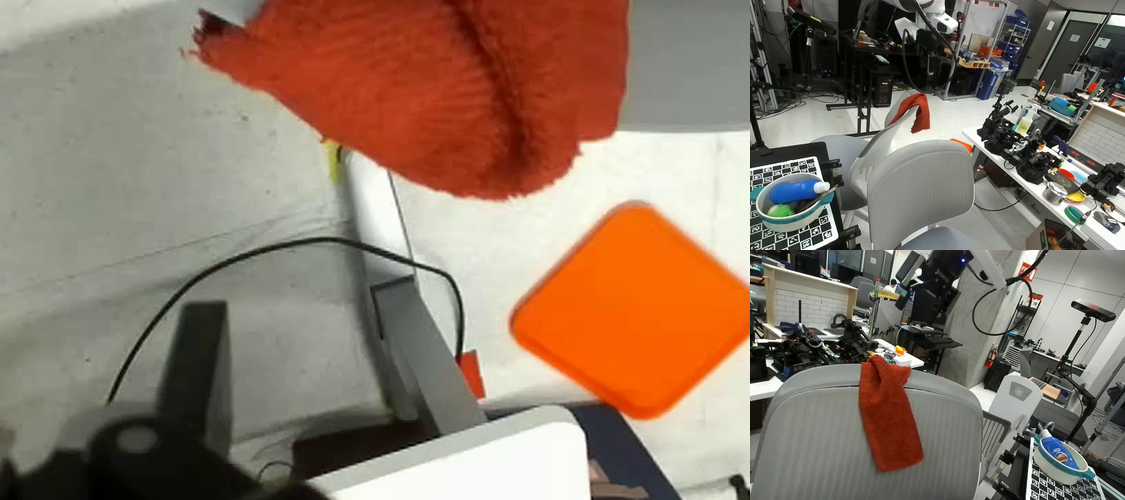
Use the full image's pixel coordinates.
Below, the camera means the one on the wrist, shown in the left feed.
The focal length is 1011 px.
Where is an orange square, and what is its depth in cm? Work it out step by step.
Location: (637, 308)
Edge pixels: (571, 381), (704, 248)
Apparent size = √((704 - 571)² + (381 - 248)²) = 188 px
Physical size ≈ 30.2 cm
Depth = focal length · physical size / apparent size = 1011 · 30.2 / 188 = 162.4 cm
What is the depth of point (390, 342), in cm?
137.2
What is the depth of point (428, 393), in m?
1.191
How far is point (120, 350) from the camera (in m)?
1.439
